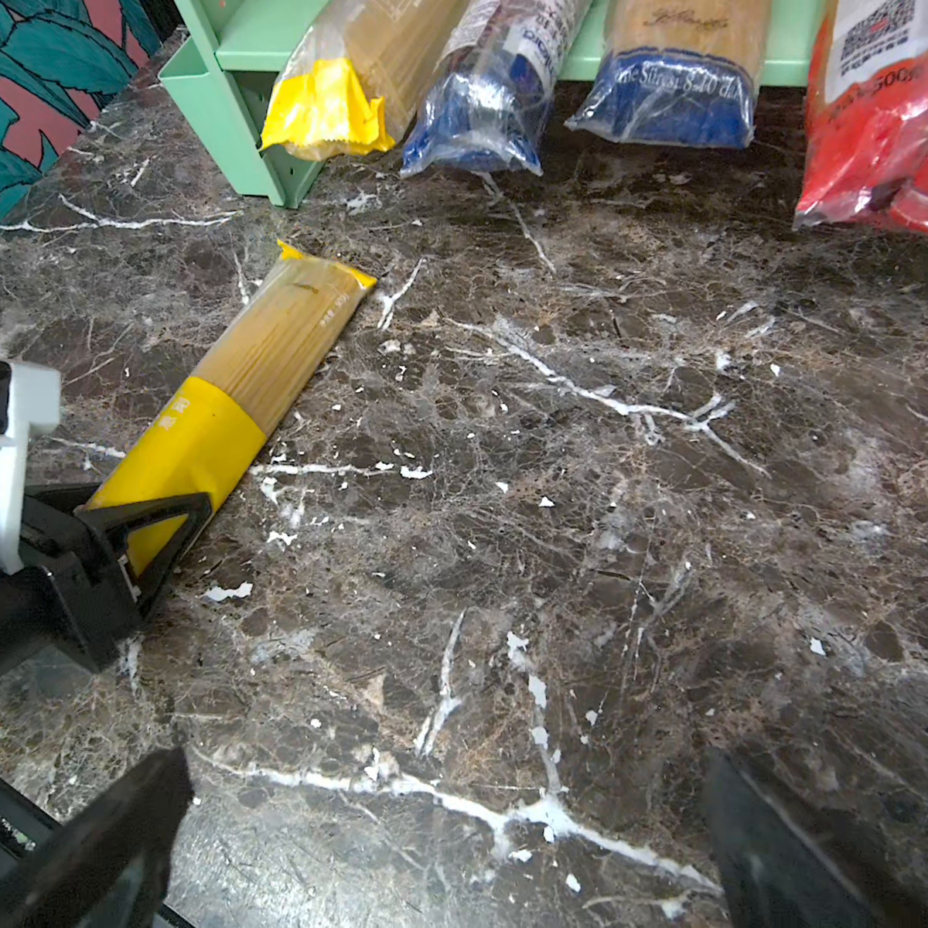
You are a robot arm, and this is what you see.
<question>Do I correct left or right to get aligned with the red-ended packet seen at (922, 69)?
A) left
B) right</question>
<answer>B</answer>
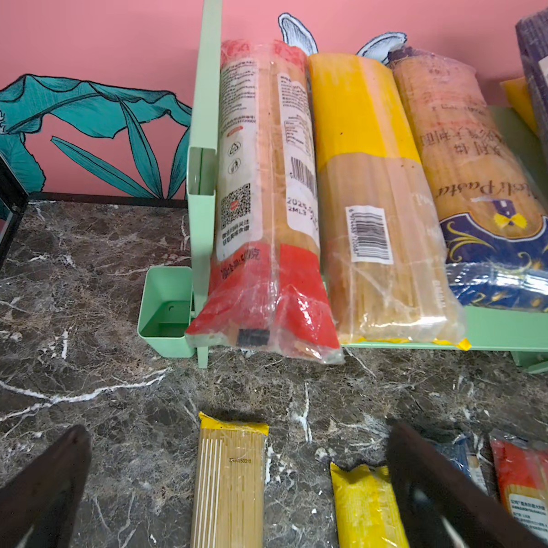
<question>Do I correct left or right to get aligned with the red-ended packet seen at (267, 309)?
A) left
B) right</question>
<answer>B</answer>
